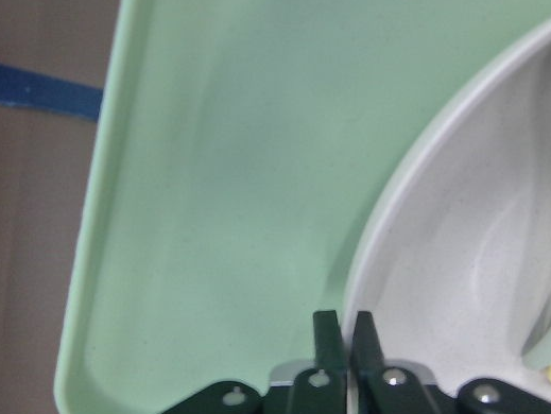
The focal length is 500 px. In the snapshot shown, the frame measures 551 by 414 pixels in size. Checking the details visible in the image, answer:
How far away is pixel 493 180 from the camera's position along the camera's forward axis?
163 millimetres

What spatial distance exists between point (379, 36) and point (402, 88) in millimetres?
17

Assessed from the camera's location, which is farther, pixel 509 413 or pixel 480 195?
pixel 480 195

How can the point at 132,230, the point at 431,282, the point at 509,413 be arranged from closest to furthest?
the point at 509,413
the point at 132,230
the point at 431,282

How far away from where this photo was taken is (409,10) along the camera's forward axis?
140mm

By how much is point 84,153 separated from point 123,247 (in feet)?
0.095

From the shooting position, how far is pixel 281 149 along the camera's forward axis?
0.486 ft

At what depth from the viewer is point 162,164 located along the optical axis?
0.140 meters

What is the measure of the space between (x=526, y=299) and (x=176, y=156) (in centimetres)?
14.3

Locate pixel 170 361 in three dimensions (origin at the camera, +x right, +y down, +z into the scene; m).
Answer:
(-0.035, 0.052, 0.169)

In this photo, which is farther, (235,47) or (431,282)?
(431,282)

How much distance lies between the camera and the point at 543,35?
13.4 cm

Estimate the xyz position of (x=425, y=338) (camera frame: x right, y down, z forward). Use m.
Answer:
(0.056, 0.049, 0.181)

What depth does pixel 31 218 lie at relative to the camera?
0.140 metres

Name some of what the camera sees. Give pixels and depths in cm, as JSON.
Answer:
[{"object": "tray", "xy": [225, 183], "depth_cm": 14.8}]

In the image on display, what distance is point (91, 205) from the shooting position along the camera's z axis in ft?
0.430

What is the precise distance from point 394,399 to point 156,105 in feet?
0.305

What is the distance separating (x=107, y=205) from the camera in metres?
0.136
